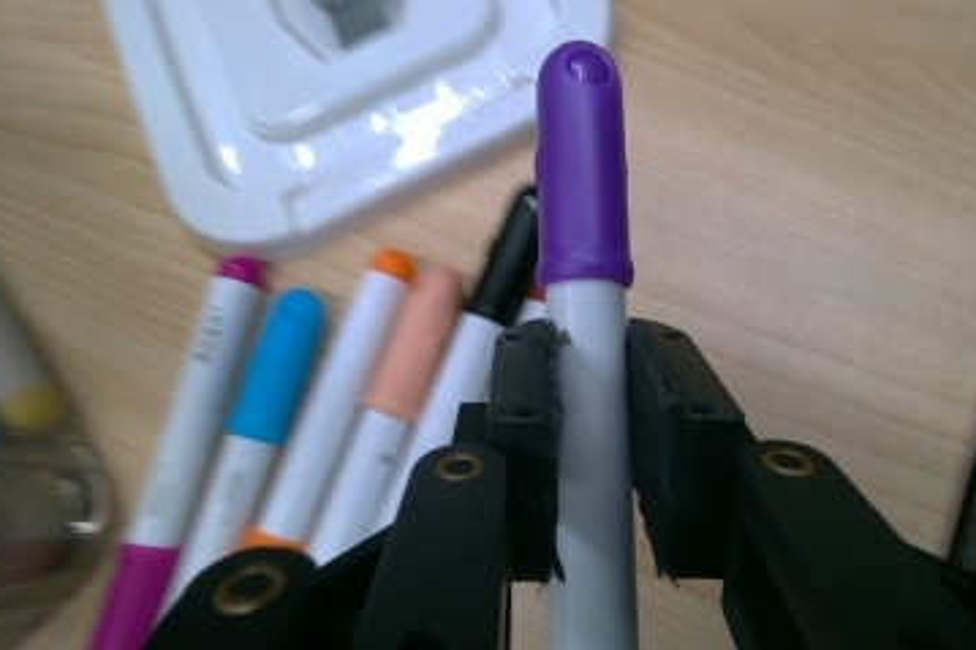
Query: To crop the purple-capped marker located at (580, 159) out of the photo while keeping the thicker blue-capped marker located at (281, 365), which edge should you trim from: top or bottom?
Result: top
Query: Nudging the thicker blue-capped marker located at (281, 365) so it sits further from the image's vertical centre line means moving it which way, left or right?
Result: left
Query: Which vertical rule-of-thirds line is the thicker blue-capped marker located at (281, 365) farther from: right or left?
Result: right
